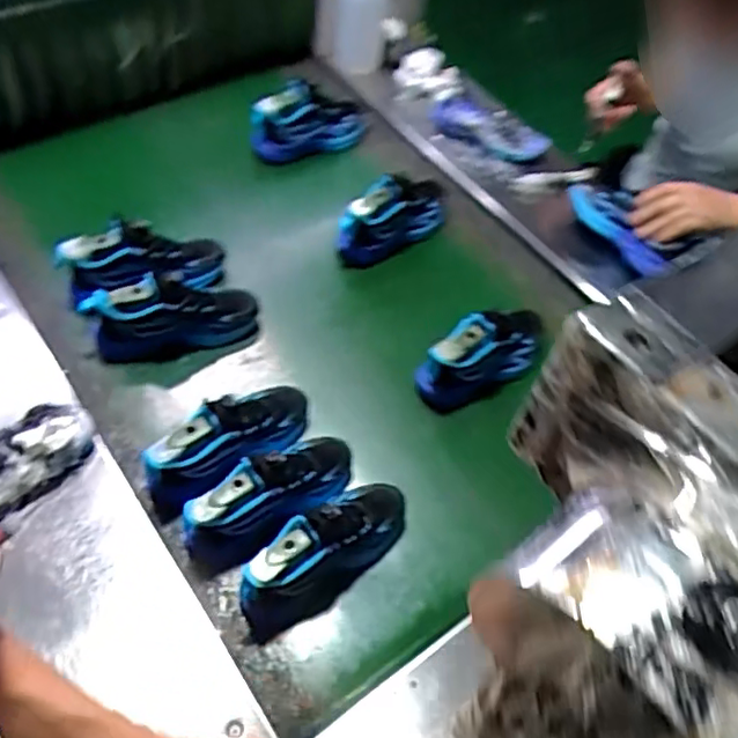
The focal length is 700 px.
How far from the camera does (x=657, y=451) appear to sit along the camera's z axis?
262 mm

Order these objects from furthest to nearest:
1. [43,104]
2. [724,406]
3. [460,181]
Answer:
[460,181] > [43,104] > [724,406]

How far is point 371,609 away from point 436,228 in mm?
748

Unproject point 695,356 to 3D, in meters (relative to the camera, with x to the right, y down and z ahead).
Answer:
(0.127, -0.005, 0.274)

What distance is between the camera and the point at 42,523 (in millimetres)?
876

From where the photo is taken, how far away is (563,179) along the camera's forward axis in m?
1.526

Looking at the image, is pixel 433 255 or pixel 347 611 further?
pixel 433 255

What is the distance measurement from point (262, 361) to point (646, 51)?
112.6 cm

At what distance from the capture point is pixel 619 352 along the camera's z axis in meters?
0.271

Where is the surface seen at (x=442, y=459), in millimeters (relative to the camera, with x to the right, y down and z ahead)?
(112, 139, 1077)

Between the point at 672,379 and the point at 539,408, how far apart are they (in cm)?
7.4

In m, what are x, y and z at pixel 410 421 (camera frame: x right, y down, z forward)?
(0.065, 0.083, 1.109)

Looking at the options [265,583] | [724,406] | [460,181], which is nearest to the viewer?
[724,406]

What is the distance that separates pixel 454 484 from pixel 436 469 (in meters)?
0.037

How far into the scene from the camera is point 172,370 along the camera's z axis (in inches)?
43.47

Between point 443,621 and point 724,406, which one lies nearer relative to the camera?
point 724,406

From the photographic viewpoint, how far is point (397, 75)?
6.146 ft

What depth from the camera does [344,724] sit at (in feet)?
2.626

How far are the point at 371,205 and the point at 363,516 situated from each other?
60.6 cm

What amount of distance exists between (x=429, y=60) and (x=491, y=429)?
140.3cm

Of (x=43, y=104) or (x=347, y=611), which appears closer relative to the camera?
(x=347, y=611)

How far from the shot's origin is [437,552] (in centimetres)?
96.9

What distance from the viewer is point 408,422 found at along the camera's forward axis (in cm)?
110.8
